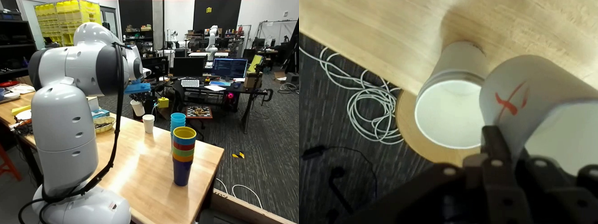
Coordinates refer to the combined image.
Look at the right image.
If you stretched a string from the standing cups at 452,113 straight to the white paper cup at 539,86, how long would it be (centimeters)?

16.9 cm.

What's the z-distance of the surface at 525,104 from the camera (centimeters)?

15.3 cm.

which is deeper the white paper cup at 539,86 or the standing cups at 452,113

The standing cups.

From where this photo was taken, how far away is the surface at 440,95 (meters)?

0.318 m.

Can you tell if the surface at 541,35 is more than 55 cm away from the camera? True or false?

False.

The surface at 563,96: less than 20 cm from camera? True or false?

True.

